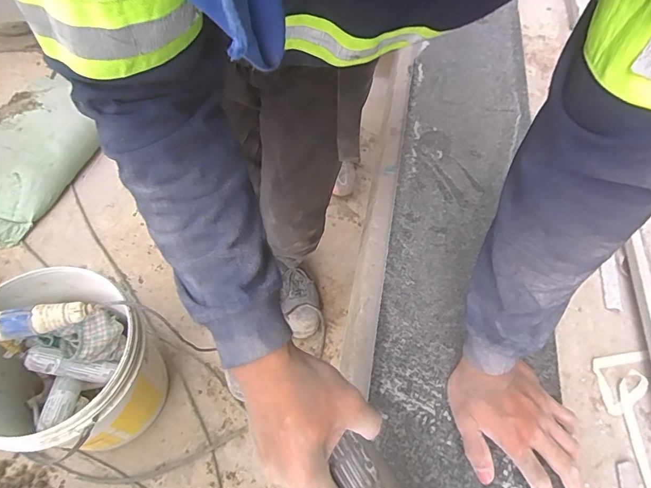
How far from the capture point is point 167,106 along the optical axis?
0.870 feet

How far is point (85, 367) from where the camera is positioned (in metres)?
0.802

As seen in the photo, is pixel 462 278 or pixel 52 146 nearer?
pixel 462 278

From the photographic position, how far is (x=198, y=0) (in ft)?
0.559

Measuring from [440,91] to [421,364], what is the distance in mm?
508

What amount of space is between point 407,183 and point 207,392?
0.717m

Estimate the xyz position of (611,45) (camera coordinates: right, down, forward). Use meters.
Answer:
(0.157, -0.109, 0.232)

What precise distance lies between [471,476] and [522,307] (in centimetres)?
18.7

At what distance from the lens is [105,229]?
1208mm

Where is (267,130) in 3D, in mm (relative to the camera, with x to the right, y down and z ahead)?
(-86, -168, 601)

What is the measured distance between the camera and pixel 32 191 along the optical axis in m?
1.182

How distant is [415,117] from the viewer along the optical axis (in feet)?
2.308

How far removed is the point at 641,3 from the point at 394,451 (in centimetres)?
40.4

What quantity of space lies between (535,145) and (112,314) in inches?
34.10

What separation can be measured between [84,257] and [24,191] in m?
0.277

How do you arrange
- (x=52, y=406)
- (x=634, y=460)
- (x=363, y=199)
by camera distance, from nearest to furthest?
(x=634, y=460), (x=52, y=406), (x=363, y=199)

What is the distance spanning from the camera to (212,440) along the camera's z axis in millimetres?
939

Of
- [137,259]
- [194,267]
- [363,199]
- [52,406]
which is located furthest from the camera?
[363,199]

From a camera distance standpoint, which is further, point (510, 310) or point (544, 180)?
point (510, 310)

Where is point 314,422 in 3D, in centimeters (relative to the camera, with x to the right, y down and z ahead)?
(-0.8, 12.7, 29.1)

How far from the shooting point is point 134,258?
1160mm

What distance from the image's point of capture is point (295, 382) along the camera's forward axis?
292 millimetres

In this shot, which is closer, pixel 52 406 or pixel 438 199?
pixel 438 199
